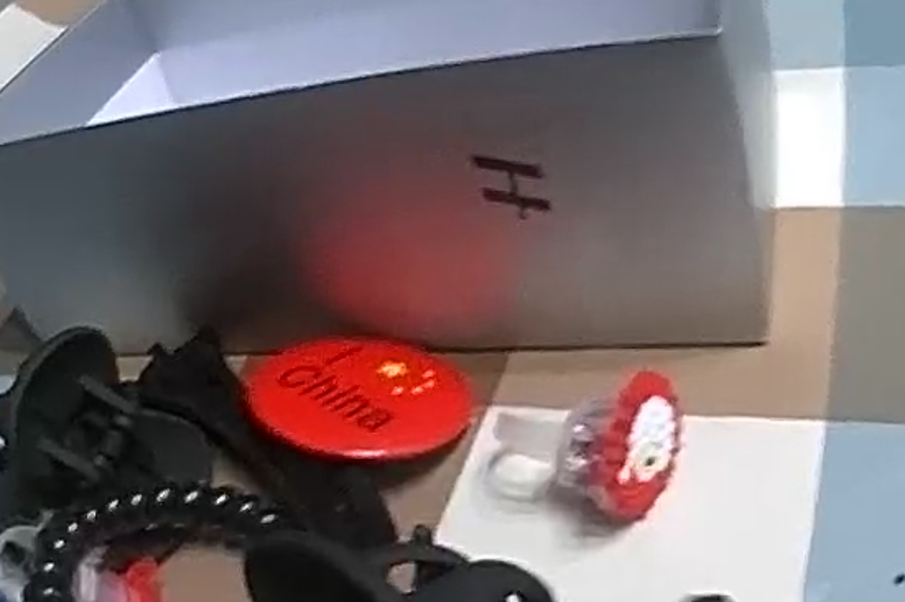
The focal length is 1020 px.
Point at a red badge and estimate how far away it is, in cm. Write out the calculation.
Location: (382, 402)
Edges: (247, 400), (471, 400)
Apparent size = 471 − 247 = 224 px
True size ≈ 4.2 cm
Distance from the camera = focal length × true size / apparent size = 1020 × 4.2 / 224 = 19.1 cm
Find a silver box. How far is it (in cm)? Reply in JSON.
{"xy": [464, 119], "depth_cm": 16.9}
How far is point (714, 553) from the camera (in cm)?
14.9
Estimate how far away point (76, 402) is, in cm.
19.6
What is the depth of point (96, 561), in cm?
17.7
